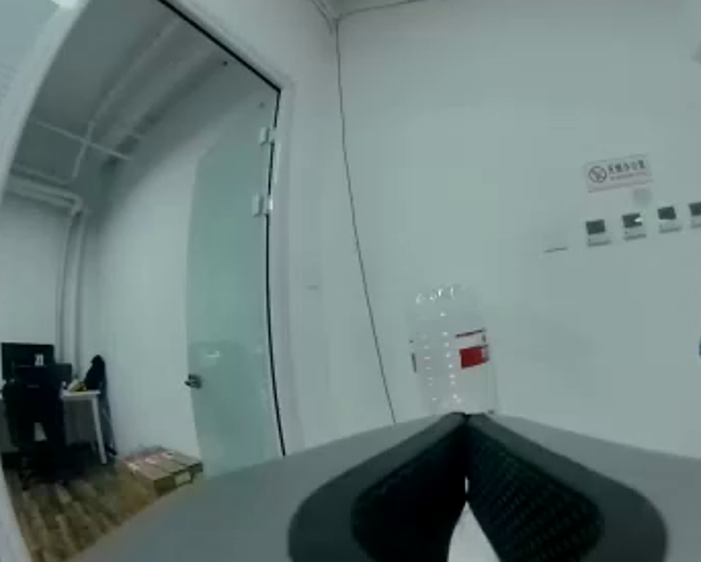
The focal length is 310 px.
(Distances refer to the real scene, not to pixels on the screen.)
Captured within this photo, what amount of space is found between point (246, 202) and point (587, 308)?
56.55 inches

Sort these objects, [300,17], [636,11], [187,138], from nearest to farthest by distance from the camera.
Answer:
[636,11] → [300,17] → [187,138]

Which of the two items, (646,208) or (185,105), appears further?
(185,105)

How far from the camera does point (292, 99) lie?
4.613ft

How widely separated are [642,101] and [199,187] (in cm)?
236.3

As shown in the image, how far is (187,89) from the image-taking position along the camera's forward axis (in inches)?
101.22

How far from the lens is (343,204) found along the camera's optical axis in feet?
4.71

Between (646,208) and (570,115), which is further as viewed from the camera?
(570,115)

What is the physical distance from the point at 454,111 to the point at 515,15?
63.4cm

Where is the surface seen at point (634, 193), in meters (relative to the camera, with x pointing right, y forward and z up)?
(0.951, 0.739, 0.305)

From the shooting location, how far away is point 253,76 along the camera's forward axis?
1.32 meters

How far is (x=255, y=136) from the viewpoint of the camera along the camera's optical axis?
1.43 metres

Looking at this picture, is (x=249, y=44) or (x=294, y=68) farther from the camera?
(x=294, y=68)

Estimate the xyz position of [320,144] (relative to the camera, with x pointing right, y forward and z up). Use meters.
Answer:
(-0.174, 1.529, 0.681)

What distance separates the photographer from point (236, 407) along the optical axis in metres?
1.37

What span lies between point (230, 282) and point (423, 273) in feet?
2.83

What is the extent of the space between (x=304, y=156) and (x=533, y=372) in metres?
1.34

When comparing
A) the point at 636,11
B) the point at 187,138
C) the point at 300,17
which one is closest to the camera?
the point at 636,11

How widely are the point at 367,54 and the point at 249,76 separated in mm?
655

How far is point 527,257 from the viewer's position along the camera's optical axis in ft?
3.13

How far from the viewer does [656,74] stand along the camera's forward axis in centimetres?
66.4

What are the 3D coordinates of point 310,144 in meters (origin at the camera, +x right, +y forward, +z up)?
(-0.217, 1.475, 0.654)

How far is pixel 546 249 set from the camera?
919 millimetres
